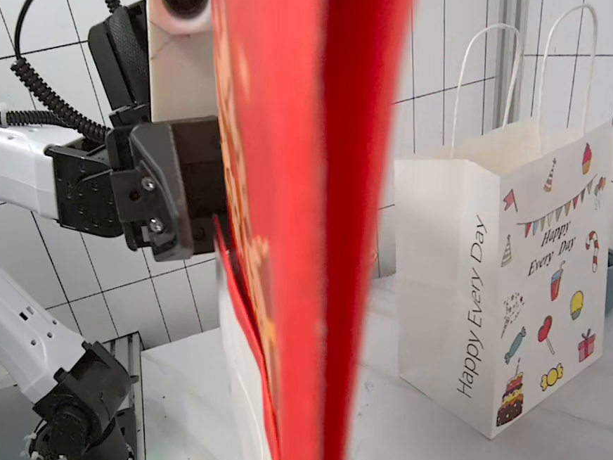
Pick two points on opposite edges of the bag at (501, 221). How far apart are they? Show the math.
True size ≈ 23.3 cm
Edge pixels: (396, 223), (609, 219)
Apparent size = √((609 - 396)² + (223 - 219)²) = 213 px
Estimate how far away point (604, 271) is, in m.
0.539
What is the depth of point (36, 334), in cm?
45.0
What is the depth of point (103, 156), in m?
0.356
